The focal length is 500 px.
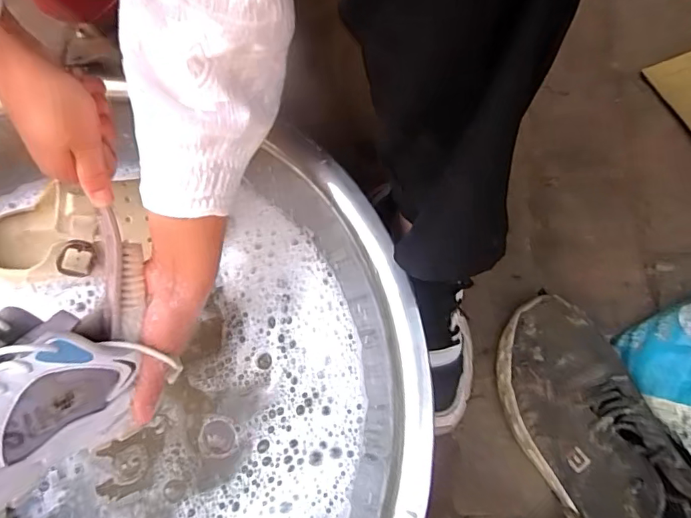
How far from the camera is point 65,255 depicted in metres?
0.471

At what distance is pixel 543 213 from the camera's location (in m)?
0.600

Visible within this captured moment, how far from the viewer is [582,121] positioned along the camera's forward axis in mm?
630

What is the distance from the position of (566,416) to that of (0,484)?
1.467ft

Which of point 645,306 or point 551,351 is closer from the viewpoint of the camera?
point 551,351

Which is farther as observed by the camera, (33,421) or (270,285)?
(270,285)

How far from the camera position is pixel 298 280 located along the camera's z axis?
526 mm

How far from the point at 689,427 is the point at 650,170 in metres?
0.300

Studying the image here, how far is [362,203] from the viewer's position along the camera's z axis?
43.2cm

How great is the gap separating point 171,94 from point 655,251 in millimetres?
534

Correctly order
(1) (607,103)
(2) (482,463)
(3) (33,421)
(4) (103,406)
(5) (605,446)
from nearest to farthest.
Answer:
(3) (33,421) < (4) (103,406) < (5) (605,446) < (2) (482,463) < (1) (607,103)

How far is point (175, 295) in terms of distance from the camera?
1.368 feet

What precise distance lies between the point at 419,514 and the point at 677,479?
0.228 m

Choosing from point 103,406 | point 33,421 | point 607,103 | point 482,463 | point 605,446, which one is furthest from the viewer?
point 607,103

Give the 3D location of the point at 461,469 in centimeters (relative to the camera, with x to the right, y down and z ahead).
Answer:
(11.9, 21.6, 52.9)

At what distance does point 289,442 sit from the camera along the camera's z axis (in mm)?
487

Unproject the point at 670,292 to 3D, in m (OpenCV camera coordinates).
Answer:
(0.356, 0.036, 0.562)

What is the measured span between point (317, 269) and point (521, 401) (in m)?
0.240

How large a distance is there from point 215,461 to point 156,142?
0.987 ft

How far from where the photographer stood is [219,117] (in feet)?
1.123

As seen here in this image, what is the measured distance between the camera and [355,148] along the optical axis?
64.4cm

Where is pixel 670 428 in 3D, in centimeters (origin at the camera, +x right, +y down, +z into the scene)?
(30.6, 15.9, 48.6)

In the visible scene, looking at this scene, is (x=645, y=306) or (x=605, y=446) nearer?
(x=605, y=446)
